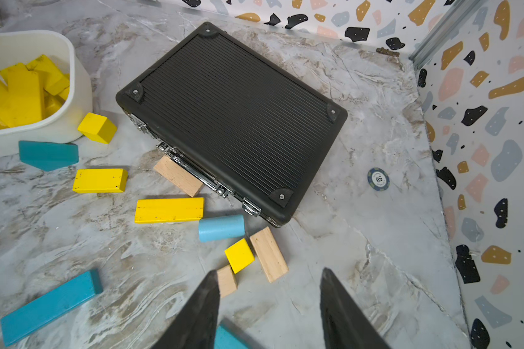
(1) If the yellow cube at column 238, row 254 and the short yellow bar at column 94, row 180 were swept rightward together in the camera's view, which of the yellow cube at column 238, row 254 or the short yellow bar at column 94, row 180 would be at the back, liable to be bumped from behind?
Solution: The short yellow bar
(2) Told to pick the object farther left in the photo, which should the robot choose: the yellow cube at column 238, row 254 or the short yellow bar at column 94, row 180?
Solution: The short yellow bar
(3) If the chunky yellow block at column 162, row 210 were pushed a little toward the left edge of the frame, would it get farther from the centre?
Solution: Yes
